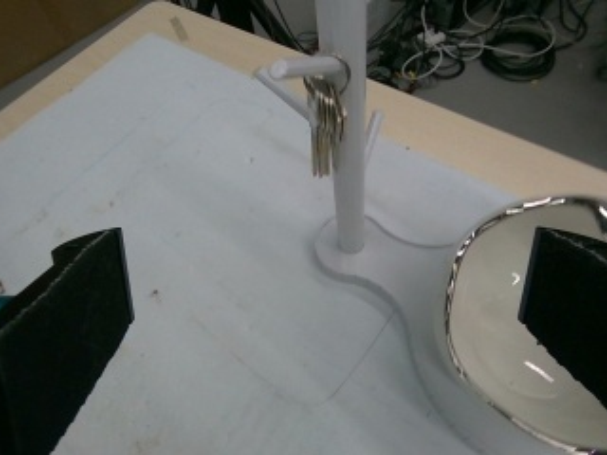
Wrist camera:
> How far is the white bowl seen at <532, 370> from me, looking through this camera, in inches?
10.6 in
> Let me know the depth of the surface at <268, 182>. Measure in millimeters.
388 mm
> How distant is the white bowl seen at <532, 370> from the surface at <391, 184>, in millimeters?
178 mm
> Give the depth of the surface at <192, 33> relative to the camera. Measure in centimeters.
53.4 cm
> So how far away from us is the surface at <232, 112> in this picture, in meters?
0.442 m
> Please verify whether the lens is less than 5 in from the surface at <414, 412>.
no
